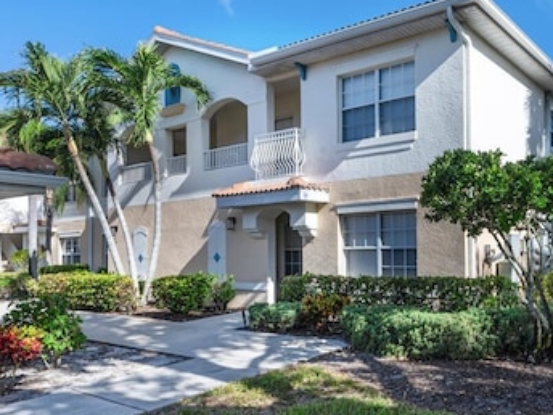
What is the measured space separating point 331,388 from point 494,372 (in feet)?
8.15

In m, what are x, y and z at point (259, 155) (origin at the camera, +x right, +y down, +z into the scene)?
(-0.44, -1.56, 15.43)

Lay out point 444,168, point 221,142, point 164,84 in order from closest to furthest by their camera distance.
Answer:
point 444,168 < point 164,84 < point 221,142

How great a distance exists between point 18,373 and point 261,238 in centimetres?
827

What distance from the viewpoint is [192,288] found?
50.9 feet

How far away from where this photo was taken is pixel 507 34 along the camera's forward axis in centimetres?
1161

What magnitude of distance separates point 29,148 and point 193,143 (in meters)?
4.90

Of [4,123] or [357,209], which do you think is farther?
[4,123]

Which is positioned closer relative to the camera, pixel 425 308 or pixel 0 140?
pixel 425 308

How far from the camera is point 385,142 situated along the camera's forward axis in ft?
41.7

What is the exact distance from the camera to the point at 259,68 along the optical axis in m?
15.3

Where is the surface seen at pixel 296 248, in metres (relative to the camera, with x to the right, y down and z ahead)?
(0.70, 1.28, 16.66)

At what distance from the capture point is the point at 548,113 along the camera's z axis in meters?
15.4

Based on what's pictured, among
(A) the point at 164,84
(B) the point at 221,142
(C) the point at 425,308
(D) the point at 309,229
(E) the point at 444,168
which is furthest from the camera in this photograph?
(B) the point at 221,142

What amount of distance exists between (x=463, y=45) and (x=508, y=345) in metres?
6.66

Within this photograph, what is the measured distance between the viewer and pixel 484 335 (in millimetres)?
8250

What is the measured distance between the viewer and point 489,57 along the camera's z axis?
12259 mm

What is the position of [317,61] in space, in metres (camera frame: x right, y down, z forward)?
(1.16, -4.05, 14.13)

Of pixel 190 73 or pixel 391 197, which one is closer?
pixel 391 197

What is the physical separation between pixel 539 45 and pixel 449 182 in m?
7.63

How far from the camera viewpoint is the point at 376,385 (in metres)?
7.09

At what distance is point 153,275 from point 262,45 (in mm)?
8678

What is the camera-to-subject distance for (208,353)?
10062 millimetres
